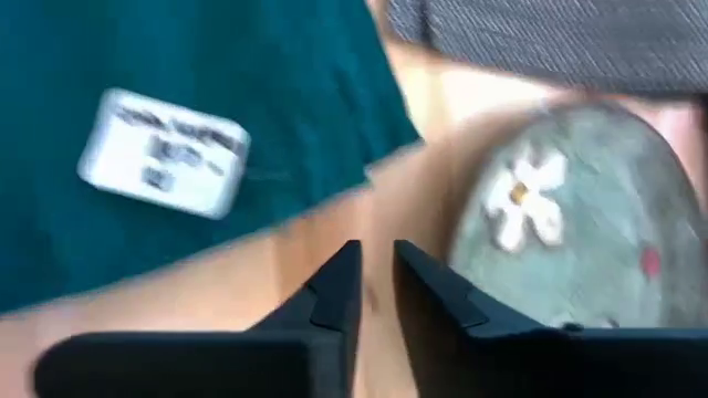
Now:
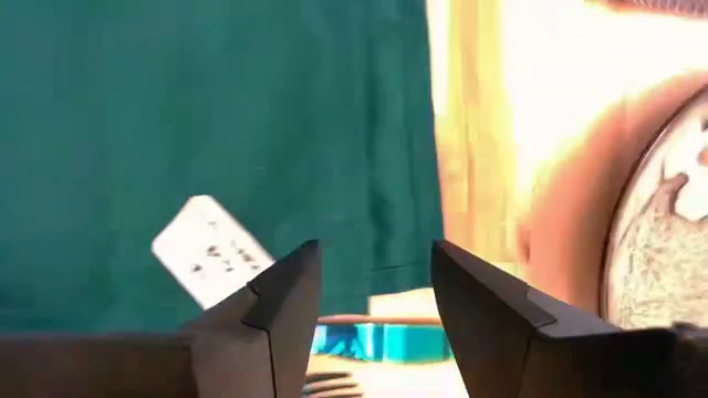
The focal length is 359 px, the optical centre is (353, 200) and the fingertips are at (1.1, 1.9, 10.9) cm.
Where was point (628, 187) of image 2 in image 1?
[458, 219]
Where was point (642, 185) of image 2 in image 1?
[469, 223]
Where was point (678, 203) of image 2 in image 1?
[498, 237]
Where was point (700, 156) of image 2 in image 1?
[511, 195]
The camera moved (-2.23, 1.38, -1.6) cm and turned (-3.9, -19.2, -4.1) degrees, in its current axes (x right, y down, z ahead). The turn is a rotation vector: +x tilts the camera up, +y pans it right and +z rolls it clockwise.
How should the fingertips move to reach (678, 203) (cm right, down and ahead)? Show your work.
In image 1: (498, 237)
Lens distortion: small
With the camera's turn undone = (498, 237) rotated by (3.9, 19.2, 4.1) degrees = (662, 235)
Parallax in y = 235 - 203 = 32 px
Pixels from centre = 235 - 200 = 35 px
Depth = (focal length × move down - pixels from centre × move ahead) / parallax = (359 × 1.38 - 35 × (-1.6)) / 32 = (495.42 - (-56)) / 32 = 551.42 / 32 = 17.2 cm
Right of the camera ≈ 15.8 cm
Down from the camera ≈ 0.2 cm
From the fingertips = (right, down, depth) - fingertips = (15.8, 0.2, 17.2) - (1.1, 1.9, 10.9) = (14.7, -1.7, 6.3) cm
Is that point where the fingertips would close? no
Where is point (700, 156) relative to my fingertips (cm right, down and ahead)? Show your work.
In image 1: (511, 195)
Lens distortion: small
With the camera's turn undone = (511, 195) rotated by (3.9, 19.2, 4.1) degrees = (689, 185)
Parallax in y = 185 - 156 = 29 px
Pixels from centre = 185 - 200 = -15 px
Depth = (focal length × move down - pixels from centre × move ahead) / parallax = (359 × 1.38 - (-15) × (-1.6)) / 29 = (495.42 - 24) / 29 = 471.42 / 29 = 16.3 cm
Right of the camera ≈ 16.0 cm
Down from the camera ≈ -2.0 cm
From the fingertips = (right, down, depth) - fingertips = (16.0, -2.0, 16.3) - (1.1, 1.9, 10.9) = (14.9, -3.9, 5.4) cm
Is that point where the fingertips would close? no
